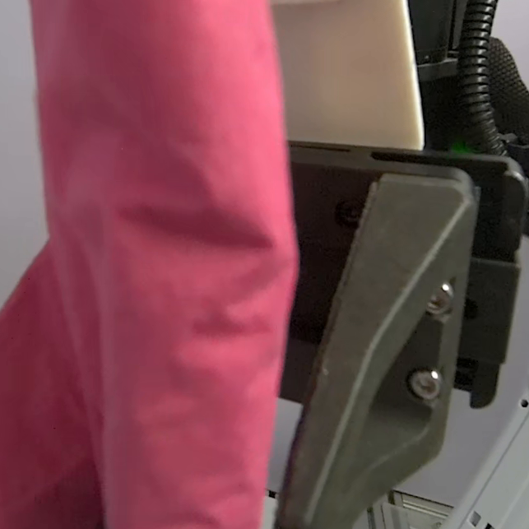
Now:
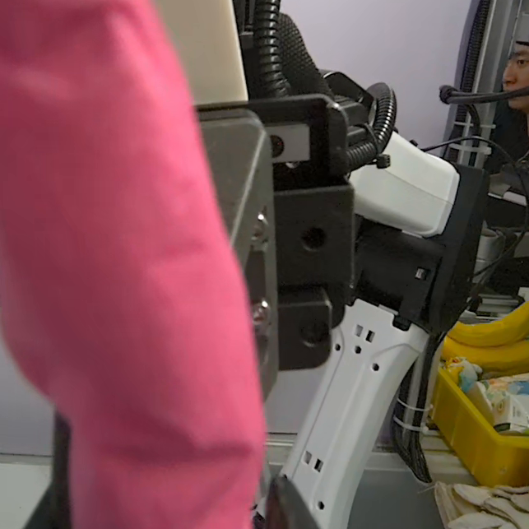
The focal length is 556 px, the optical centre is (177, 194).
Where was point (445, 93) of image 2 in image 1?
out of view
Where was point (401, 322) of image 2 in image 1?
out of view
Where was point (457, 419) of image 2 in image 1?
out of view
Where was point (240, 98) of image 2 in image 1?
moved
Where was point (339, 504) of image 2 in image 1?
out of view
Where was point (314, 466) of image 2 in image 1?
out of view
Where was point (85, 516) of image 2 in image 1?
on the gripper
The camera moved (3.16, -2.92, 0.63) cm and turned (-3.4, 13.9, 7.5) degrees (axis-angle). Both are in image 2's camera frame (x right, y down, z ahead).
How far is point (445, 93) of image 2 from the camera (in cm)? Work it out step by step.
In image 1: out of view, so can't triangulate
Depth ≈ 53.6 cm
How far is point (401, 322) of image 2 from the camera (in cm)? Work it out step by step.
In image 1: out of view, so can't triangulate
Depth ≈ 43.2 cm
